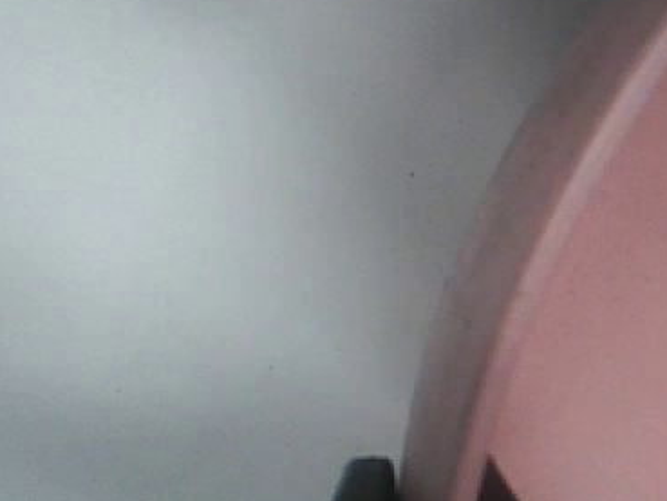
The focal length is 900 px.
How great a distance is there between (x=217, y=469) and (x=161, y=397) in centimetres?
2.4

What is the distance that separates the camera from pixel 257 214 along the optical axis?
19.3 centimetres

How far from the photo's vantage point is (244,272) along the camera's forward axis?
0.194 metres

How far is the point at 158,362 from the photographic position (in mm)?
191

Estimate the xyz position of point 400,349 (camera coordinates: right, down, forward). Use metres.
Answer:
(0.016, 0.024, 0.218)

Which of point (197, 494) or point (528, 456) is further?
point (197, 494)

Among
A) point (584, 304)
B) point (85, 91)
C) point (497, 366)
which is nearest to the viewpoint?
point (497, 366)

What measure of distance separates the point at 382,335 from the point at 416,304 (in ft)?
0.037

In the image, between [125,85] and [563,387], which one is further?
[125,85]

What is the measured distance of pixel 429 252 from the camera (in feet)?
0.702

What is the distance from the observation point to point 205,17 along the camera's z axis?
0.179 meters

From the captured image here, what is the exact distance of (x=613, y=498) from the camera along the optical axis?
12.8 cm

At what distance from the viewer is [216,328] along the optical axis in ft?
0.640

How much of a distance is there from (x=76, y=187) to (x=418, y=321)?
86mm

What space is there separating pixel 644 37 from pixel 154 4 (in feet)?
0.370

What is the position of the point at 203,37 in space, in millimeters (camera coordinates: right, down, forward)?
(-25, -41, 180)

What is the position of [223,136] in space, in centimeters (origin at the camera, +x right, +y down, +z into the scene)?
(-2.2, -2.3, 18.6)

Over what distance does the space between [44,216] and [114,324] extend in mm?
26

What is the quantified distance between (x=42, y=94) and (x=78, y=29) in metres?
0.013

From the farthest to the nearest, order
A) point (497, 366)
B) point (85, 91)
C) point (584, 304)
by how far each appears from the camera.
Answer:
point (85, 91) > point (584, 304) > point (497, 366)

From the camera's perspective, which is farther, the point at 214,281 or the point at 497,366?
the point at 214,281

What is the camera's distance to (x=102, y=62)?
173mm

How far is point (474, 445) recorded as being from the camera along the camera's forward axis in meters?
0.088
